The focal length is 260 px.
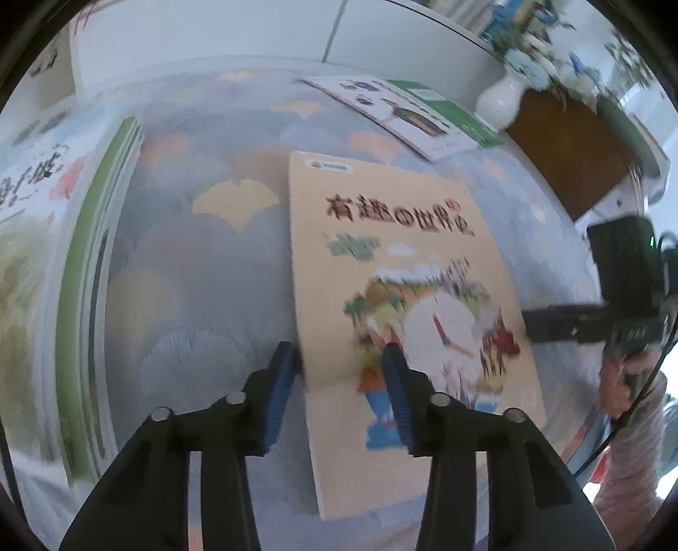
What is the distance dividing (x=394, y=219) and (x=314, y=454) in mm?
150

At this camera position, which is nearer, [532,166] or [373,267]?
[373,267]

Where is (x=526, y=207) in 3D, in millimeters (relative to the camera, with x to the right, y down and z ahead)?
(268, -107, 284)

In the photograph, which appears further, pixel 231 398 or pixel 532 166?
pixel 532 166

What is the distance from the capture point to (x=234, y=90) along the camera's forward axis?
223 mm

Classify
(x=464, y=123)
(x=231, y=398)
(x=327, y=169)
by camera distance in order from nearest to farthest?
(x=231, y=398), (x=327, y=169), (x=464, y=123)

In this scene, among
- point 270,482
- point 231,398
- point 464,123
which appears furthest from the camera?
point 464,123

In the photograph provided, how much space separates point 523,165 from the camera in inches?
15.52

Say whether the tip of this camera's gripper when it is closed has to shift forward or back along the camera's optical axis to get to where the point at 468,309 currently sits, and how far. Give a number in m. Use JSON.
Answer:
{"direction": "forward", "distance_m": 0.026}

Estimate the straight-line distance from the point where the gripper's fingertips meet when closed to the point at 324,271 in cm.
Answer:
4.3

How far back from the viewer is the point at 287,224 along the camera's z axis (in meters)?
0.15

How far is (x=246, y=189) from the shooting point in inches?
6.24

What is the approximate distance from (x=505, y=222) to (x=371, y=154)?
16.4cm

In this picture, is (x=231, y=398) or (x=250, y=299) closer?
(x=231, y=398)

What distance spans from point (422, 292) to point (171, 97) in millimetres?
329

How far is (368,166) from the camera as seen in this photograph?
0.19 metres

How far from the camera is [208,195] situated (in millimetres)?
148

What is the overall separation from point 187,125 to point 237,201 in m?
0.12

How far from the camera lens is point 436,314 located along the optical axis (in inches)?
5.76

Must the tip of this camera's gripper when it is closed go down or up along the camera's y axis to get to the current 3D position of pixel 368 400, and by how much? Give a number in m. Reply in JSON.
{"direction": "down", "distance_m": 0.022}

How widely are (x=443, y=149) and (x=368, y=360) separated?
0.903ft

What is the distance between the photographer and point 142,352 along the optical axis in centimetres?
10.0

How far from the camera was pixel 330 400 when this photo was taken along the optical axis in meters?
0.11

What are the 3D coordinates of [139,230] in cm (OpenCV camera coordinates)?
(-12.1, -3.2, 12.3)

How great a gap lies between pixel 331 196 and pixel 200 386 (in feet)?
0.45

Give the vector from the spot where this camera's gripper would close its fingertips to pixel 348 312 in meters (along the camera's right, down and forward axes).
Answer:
(0.006, -0.020, 0.002)

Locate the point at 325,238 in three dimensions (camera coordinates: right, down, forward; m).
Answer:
(-0.006, -0.026, 0.149)
